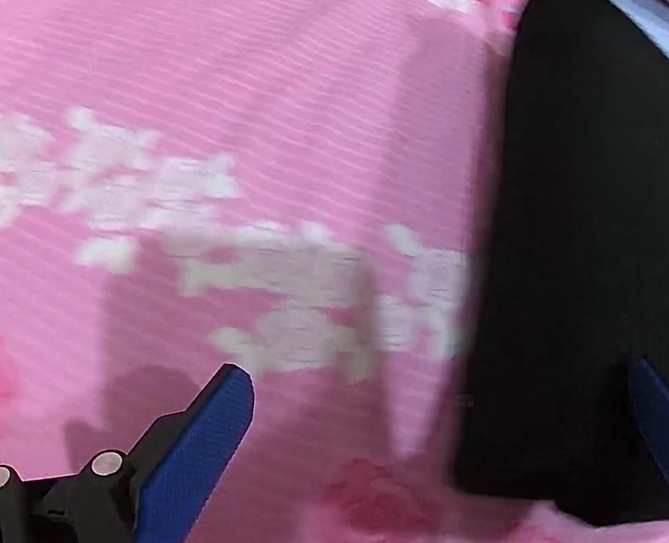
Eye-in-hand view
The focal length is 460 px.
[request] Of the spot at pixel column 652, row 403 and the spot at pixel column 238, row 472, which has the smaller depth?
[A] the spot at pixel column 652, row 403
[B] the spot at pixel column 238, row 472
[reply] [A]
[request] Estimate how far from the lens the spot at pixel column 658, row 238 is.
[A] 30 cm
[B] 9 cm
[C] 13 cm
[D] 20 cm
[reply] [C]
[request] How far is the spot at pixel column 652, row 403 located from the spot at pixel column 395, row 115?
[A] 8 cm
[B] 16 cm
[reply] [B]
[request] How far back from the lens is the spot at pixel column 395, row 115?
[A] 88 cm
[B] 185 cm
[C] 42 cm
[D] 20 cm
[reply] [D]
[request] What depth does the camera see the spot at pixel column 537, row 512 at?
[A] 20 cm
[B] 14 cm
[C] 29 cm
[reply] [B]
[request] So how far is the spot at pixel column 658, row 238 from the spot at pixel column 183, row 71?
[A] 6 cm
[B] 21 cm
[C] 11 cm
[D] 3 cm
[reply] [B]
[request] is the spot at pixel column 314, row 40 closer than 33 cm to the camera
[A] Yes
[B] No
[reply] [A]
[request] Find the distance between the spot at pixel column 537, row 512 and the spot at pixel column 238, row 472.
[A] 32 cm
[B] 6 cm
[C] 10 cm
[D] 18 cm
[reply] [C]
